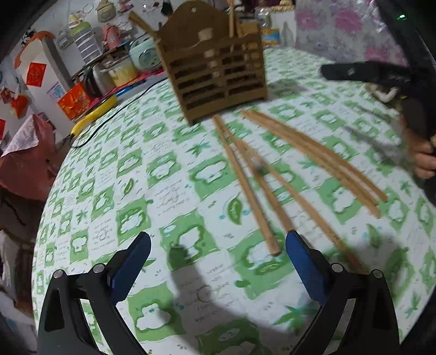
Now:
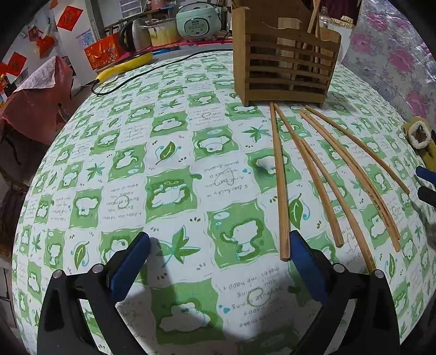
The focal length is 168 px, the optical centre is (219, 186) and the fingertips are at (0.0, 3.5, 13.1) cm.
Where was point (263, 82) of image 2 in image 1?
[198, 99]
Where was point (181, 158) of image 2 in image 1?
[138, 190]
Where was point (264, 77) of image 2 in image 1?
[198, 94]
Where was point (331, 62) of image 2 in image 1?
[259, 53]
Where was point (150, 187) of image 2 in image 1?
[119, 218]
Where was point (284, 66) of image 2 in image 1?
[215, 76]
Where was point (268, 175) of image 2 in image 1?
[207, 184]
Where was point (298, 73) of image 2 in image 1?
[227, 77]
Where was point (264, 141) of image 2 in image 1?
[204, 153]
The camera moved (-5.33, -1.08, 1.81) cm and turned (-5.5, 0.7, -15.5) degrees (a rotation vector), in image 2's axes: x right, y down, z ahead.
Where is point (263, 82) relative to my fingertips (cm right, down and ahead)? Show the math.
Same point in image 1: (198, 99)
Lens distortion: too large to triangulate
Estimated depth ≈ 18.0 cm
Right of the camera ≈ 5.6 cm
Down from the camera ≈ -13.2 cm
From the fingertips = (right, down, depth) - fingertips = (5.6, -13.2, 18.0) - (0.0, 3.5, 13.1) = (5.6, -16.7, 4.9) cm
Between the fingers? no
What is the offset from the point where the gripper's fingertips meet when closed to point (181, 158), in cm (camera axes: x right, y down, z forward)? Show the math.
Same point in image 1: (138, 190)
Lens distortion: too large to triangulate
Estimated depth ≈ 15.4 cm
Right of the camera = (x - centre x) · depth / focal length = (181 - 219) · 15.4 / 168 = -3.5 cm
Down from the camera = (y - centre y) · depth / focal length = (158 - 186) · 15.4 / 168 = -2.6 cm
From the fingertips = (right, down, depth) - fingertips = (-3.5, -2.6, 15.4) - (0.0, 3.5, 13.1) = (-3.5, -6.1, 2.3) cm
Between the fingers? no
